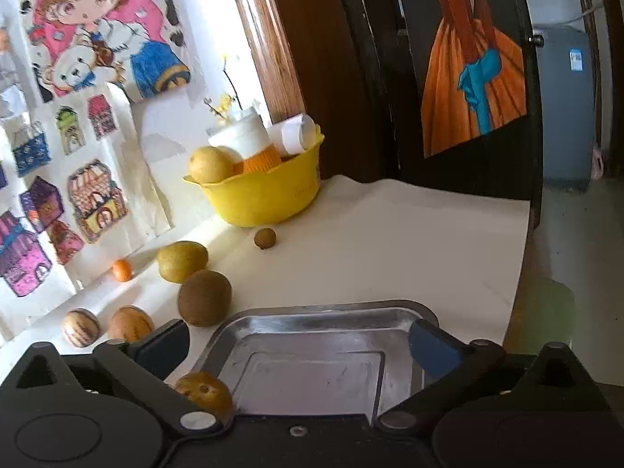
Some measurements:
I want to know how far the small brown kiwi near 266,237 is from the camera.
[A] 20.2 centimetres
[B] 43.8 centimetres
[B]

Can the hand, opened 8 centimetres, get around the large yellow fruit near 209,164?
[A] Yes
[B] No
[A]

